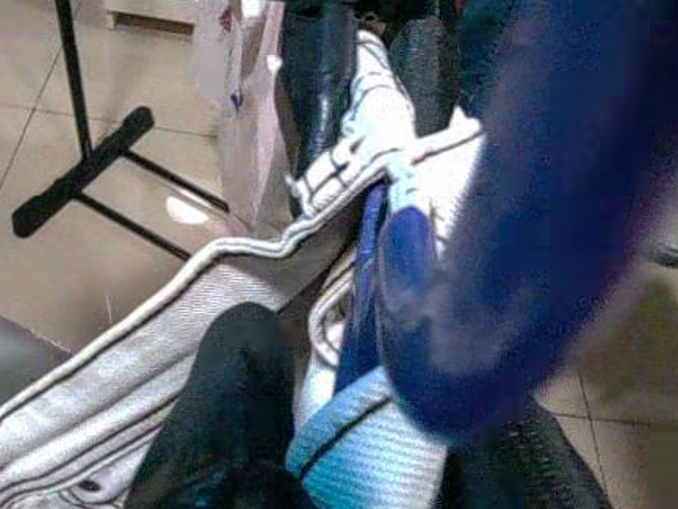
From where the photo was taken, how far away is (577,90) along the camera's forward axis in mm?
64

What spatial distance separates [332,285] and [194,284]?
0.079ft

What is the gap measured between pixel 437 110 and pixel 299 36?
35 millimetres

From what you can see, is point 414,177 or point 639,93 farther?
point 414,177

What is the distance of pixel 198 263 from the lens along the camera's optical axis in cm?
10.7

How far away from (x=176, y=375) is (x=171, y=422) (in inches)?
1.54

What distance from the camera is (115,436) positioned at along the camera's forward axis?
114 millimetres

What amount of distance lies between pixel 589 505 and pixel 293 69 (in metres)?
0.105

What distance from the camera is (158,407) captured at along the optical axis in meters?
0.110

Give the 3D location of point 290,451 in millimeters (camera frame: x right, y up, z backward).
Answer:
(-5, -21, -67)

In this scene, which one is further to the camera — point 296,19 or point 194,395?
point 296,19

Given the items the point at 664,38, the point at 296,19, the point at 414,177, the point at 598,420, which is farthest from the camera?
the point at 598,420

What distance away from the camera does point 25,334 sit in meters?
0.348

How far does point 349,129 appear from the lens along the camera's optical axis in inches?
4.58

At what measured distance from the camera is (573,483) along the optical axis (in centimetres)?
6.3

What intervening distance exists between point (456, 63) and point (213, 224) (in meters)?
1.086

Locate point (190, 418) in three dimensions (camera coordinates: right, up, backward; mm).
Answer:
(-16, -18, -68)

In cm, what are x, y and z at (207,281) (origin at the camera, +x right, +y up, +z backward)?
(-2.3, -0.5, -10.7)

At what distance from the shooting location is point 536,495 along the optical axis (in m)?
0.060

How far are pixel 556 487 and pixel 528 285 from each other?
0.021m

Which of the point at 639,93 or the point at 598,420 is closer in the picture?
the point at 639,93

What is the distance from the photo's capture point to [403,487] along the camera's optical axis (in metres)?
0.061

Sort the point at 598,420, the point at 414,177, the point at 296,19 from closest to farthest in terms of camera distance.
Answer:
the point at 414,177
the point at 296,19
the point at 598,420
